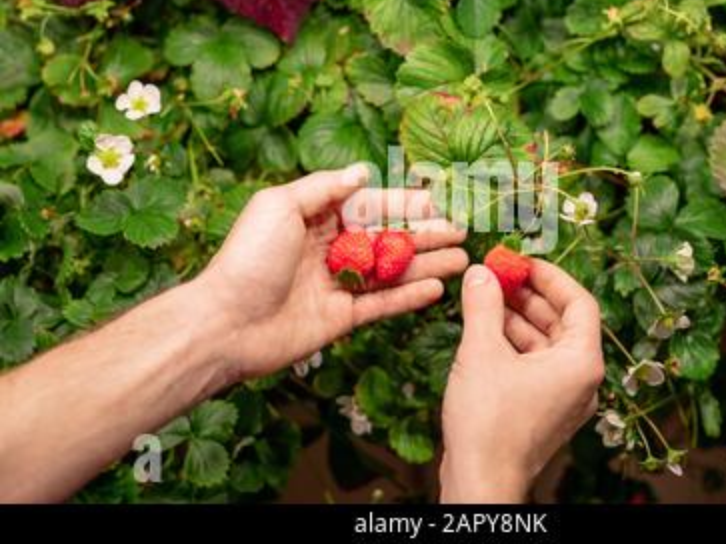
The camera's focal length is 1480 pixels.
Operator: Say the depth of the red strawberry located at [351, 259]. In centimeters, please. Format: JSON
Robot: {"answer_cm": 82.7}
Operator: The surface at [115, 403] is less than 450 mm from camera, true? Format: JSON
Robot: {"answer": false}
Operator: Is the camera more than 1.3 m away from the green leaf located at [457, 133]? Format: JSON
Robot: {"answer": false}
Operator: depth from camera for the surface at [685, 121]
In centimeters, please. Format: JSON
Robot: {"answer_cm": 90.7}
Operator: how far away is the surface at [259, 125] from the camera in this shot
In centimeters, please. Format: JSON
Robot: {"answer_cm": 94.1}
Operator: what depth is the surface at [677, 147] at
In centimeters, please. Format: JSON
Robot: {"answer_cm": 91.0}
